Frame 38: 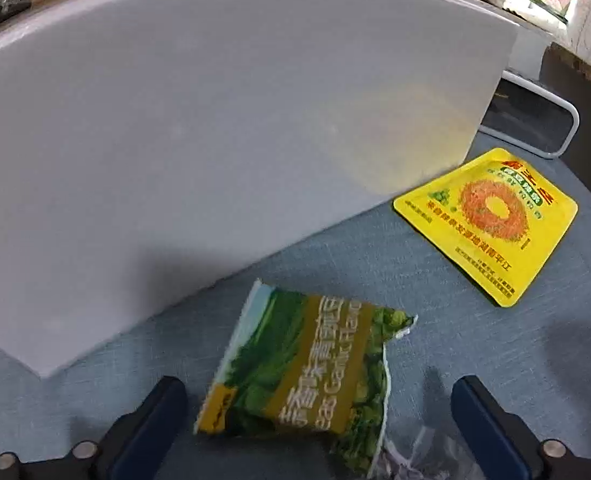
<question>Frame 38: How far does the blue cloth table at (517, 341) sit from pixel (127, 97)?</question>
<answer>Around 18.1 cm.</answer>
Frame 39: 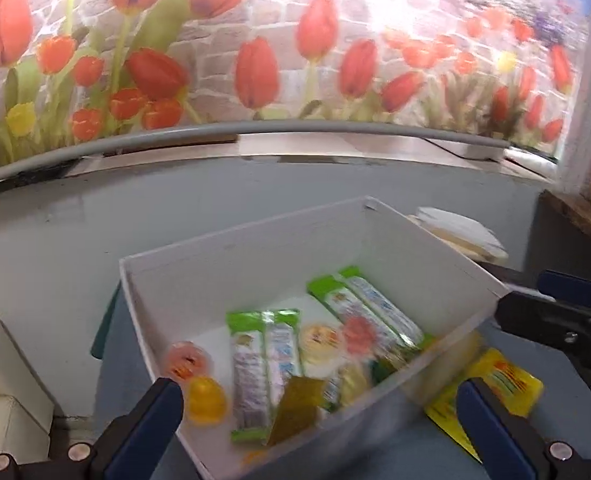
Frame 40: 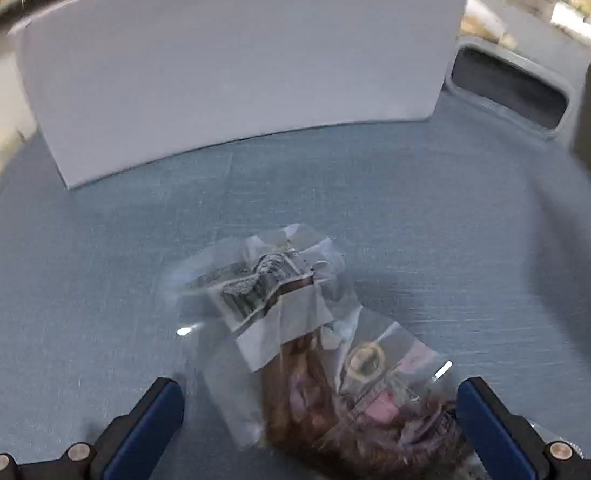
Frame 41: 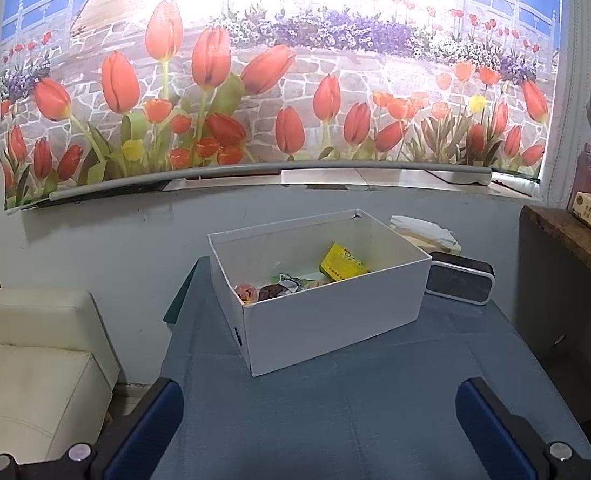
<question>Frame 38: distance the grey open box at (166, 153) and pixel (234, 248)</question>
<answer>The distance is about 5.7 cm.</answer>
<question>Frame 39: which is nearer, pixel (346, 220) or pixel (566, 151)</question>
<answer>Closer: pixel (346, 220)</answer>
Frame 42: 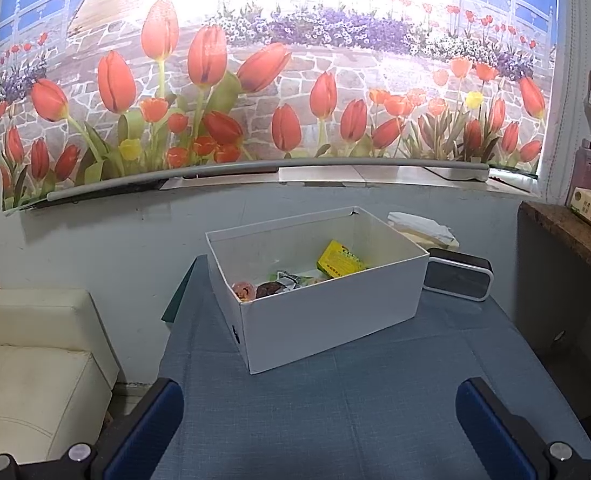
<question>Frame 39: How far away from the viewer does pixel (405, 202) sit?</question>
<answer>Looks like 56.2 cm.</answer>
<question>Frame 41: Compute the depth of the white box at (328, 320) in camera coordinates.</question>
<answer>About 41.6 cm from the camera.</answer>
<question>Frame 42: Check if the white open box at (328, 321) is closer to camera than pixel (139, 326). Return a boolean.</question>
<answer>true</answer>
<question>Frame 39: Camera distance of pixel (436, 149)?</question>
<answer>Its depth is about 63.5 cm.</answer>
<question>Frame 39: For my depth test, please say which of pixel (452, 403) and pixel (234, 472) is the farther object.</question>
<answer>Pixel (452, 403), I'd say.</answer>
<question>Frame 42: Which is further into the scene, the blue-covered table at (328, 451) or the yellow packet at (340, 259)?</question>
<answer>That's the yellow packet.</answer>
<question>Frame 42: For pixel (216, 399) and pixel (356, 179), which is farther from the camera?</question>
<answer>Probably pixel (356, 179).</answer>
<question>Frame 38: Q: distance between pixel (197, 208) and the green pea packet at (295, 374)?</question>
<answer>The distance is about 6.3 cm.</answer>
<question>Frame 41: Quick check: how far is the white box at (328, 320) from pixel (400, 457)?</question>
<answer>19.4 cm or so.</answer>
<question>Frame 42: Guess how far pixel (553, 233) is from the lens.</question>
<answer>It's roughly 63.5 cm from the lens.</answer>
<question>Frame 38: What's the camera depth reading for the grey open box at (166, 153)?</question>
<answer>Estimated at 8.6 cm.</answer>
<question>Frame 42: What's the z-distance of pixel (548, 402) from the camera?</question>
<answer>Approximately 32.2 cm.</answer>
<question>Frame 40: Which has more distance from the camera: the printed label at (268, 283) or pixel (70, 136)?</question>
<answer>Pixel (70, 136) is the more distant one.</answer>
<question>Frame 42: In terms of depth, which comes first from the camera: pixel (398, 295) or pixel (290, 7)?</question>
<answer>Pixel (398, 295), I think.</answer>
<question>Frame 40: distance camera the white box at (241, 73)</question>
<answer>It's roughly 17.7 cm from the lens.</answer>
